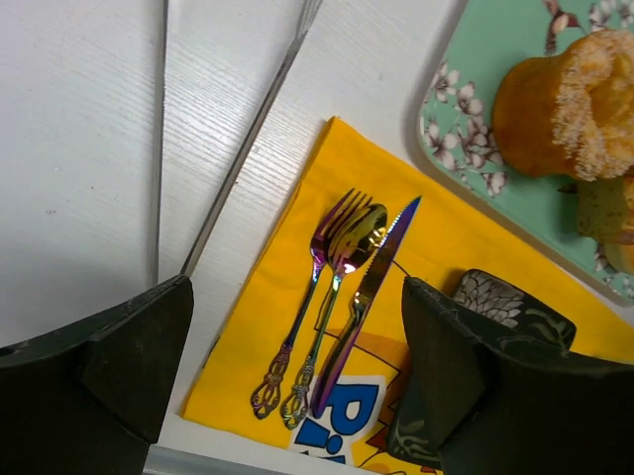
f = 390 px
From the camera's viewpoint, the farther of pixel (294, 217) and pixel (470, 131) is pixel (470, 131).
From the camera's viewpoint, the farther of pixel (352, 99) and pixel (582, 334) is pixel (582, 334).
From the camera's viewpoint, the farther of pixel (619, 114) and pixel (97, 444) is pixel (619, 114).
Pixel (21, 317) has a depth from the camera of 24.9 centimeters.
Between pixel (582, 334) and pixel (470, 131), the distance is 29.7 centimeters.
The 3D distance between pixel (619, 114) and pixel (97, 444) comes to 42.9 centimeters.
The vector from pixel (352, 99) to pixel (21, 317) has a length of 28.3 centimeters.
